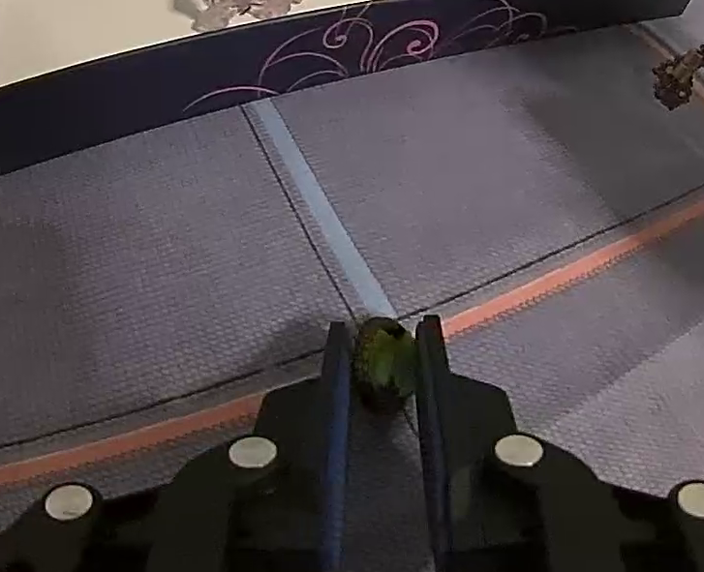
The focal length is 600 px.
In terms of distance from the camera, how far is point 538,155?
0.562 ft

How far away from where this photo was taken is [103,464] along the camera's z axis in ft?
0.382

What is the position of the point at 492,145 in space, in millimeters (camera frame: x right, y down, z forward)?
(43, -42, 172)

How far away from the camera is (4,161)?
0.486 feet

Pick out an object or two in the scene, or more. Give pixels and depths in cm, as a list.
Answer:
- small green bead (384,362): 12.7 cm
- tray (281,76): 16.9 cm

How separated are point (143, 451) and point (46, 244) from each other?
0.205 ft

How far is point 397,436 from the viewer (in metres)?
0.126

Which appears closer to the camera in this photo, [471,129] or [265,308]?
[265,308]

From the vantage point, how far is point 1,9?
0.184 metres

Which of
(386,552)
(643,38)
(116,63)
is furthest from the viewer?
(643,38)

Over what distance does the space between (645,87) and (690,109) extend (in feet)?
0.066

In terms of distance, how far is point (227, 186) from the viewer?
0.157 metres

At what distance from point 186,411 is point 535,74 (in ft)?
0.520

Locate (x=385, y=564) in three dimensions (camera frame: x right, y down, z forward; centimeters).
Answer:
(0.6, 5.7, 11.2)

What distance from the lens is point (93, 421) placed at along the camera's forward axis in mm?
121

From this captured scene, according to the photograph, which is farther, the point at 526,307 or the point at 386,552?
the point at 526,307

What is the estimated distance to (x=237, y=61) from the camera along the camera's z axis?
0.514 ft

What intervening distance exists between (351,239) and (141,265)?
54mm
